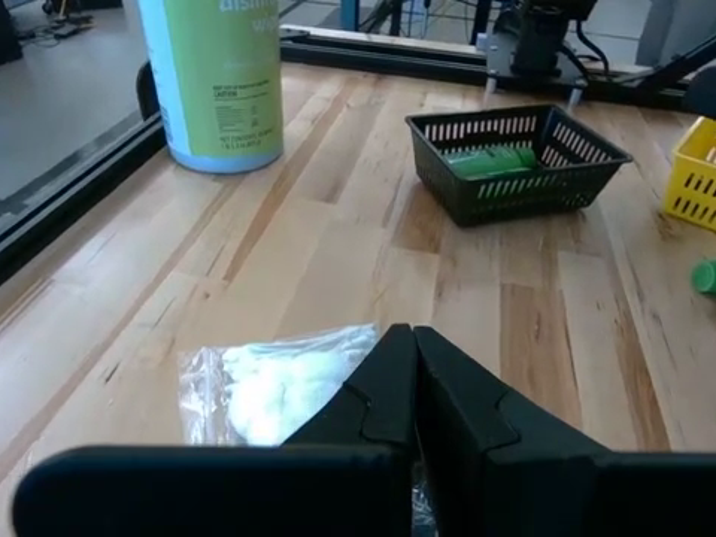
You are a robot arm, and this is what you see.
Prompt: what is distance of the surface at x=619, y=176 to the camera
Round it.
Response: Its depth is about 47 cm.

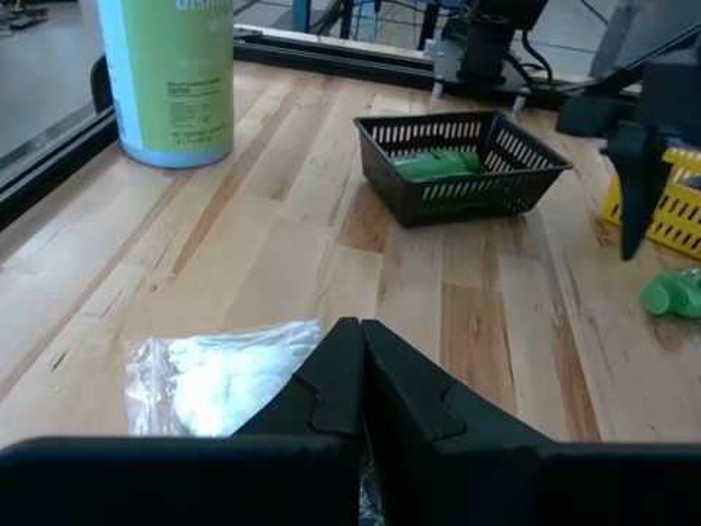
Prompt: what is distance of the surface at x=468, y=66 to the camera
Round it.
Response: Its depth is about 64 cm.

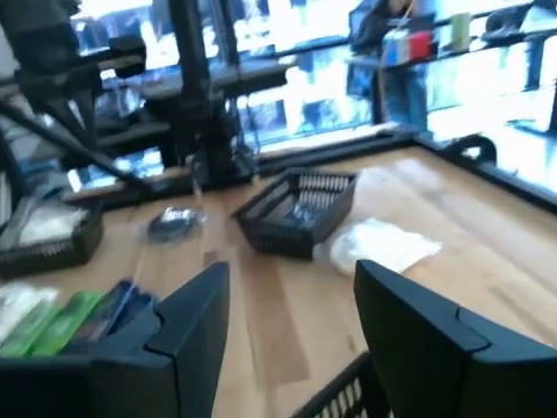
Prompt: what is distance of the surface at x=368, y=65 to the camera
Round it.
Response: Its depth is about 232 cm.

